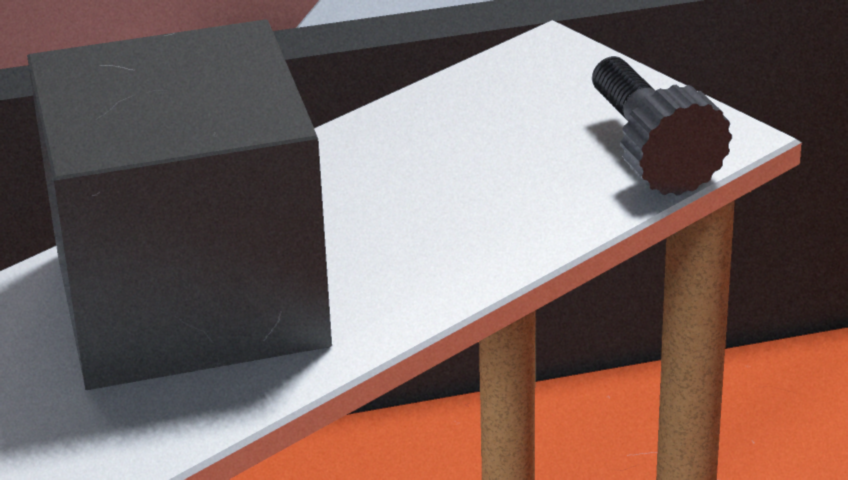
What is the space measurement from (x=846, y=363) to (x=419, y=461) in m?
0.162

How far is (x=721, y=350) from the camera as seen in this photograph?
0.521m

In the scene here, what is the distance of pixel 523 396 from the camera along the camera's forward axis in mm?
593

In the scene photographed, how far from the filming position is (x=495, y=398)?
1.944 feet

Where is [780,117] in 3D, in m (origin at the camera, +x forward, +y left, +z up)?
(0.721, -0.123, 0.042)

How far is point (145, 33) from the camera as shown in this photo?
245.0 centimetres

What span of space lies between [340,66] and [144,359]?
25.5 cm

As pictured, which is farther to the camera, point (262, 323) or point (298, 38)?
point (298, 38)

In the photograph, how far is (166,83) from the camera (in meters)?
0.430

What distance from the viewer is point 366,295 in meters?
0.455

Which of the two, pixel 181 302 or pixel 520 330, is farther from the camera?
pixel 520 330

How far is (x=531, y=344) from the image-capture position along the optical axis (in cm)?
58.5

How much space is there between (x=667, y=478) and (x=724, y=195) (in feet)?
0.291

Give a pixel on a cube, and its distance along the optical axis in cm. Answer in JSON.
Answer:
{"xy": [183, 202], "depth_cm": 41.1}

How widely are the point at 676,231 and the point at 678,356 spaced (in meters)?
0.047

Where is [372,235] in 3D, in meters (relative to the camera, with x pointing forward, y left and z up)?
(0.475, 0.012, 0.001)

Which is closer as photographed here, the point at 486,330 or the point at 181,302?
the point at 181,302

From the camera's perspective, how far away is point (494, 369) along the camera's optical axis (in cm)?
58.7
